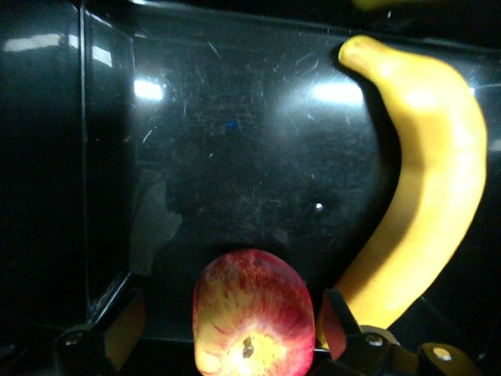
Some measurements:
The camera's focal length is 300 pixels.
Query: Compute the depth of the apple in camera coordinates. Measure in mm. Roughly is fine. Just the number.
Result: 142
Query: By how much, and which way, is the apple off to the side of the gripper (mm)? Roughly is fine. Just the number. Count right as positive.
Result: 10
